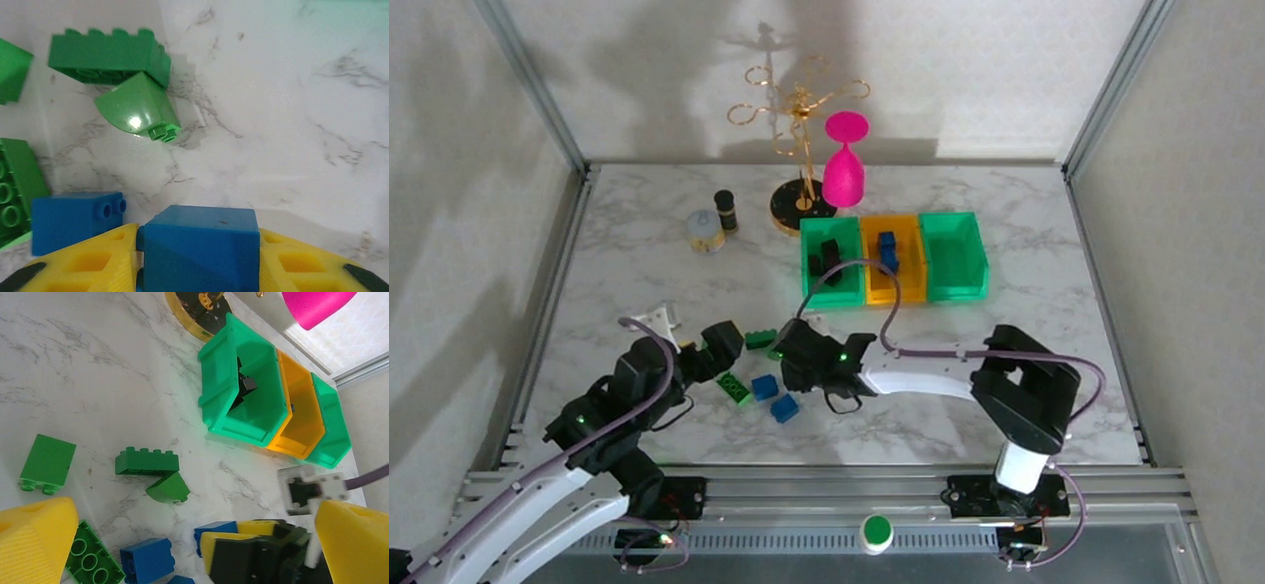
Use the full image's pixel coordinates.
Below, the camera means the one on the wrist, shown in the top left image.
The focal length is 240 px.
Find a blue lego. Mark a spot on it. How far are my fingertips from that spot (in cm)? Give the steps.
Where the fingertips would meet: pixel (196, 240), depth ≈ 9.3 cm
Blue lego: pixel (200, 234), depth ≈ 7.5 cm
Forward = object depth - fingertip depth = 7.5 - 9.3 = -1.8 cm
Right of the fingertips ≈ 0.1 cm
Down from the fingertips ≈ -0.9 cm
Total distance = √(forward² + right² + down²) = √((-1.8)² + 0.1² + (-0.9)²) = 2.0 cm
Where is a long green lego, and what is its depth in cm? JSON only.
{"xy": [106, 57], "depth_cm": 12.7}
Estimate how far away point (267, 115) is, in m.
0.136
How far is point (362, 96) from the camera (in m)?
0.125
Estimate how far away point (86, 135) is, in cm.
16.3
